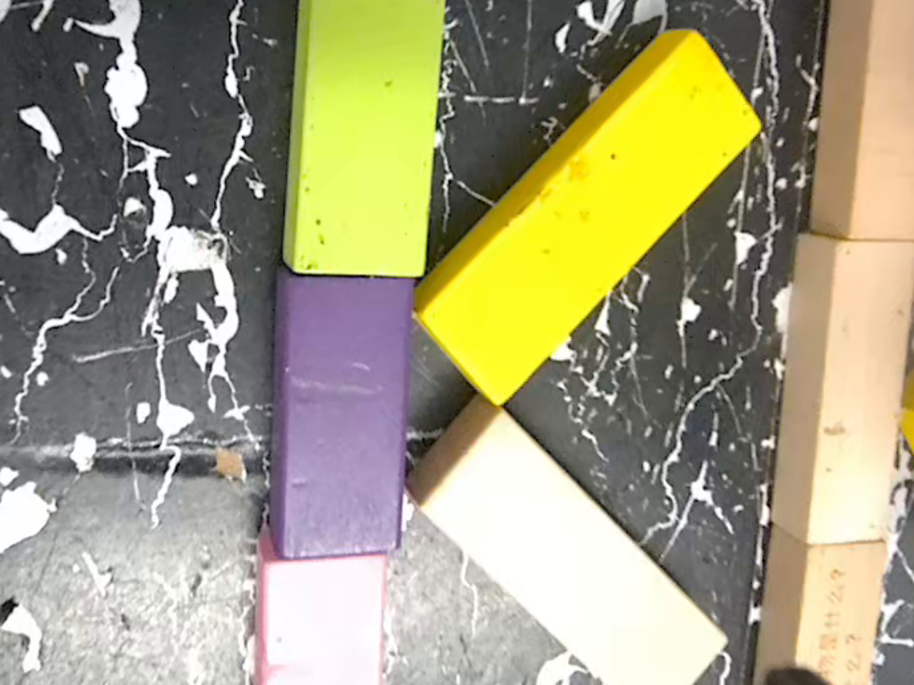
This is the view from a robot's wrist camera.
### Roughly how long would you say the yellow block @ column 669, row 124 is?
91 mm

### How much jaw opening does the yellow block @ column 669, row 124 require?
33 mm

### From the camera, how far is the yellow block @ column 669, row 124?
209 mm

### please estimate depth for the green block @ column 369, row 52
191 mm

